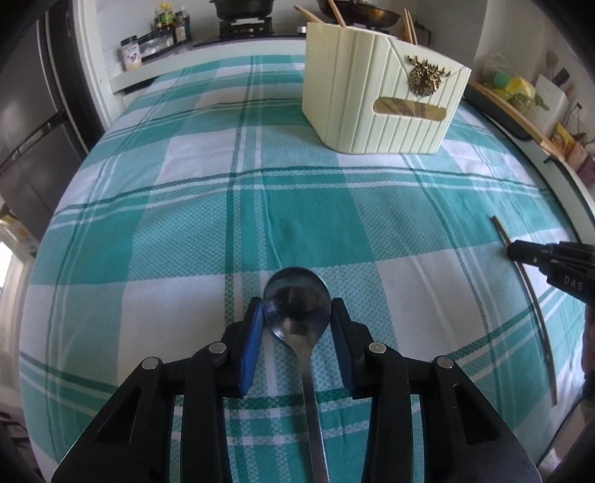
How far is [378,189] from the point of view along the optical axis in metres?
0.19

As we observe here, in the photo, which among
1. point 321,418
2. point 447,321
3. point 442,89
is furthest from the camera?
point 442,89

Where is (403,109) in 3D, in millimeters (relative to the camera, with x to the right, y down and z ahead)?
(102, -130, 173)

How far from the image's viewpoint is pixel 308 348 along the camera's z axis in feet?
0.36

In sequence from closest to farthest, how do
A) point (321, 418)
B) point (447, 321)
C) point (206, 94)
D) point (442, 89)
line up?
point (321, 418)
point (447, 321)
point (442, 89)
point (206, 94)

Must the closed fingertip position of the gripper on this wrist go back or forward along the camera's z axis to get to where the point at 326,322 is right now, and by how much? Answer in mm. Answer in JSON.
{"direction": "back", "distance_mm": 20}

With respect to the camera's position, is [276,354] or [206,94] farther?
[206,94]

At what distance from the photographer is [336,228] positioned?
16.4 centimetres

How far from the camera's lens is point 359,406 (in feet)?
0.33

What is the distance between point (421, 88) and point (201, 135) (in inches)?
9.36

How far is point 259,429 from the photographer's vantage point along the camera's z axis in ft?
0.30

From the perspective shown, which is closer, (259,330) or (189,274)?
(259,330)

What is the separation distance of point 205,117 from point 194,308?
0.25 m

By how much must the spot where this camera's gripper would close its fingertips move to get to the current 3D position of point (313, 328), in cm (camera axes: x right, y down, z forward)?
(0.9, 0.6, -2.1)

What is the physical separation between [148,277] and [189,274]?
0.110 feet

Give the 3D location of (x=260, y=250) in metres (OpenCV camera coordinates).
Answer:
(-0.023, 0.003, 0.151)

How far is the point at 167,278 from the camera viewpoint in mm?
137

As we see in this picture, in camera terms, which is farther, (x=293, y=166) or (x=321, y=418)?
(x=293, y=166)

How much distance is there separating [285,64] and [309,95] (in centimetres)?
32.7

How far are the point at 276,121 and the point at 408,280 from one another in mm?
224

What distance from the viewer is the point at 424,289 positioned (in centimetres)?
13.9

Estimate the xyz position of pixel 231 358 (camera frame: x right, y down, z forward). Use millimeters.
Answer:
(-22, 39, 71)

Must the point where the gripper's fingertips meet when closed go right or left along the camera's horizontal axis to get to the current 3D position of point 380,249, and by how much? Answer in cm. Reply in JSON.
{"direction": "right", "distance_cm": 6.1}

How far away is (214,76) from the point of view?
0.37m

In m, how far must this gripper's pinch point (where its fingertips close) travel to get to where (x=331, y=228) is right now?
0.06

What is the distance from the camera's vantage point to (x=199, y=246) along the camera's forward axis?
0.15 m

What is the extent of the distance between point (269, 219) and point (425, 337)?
0.14m
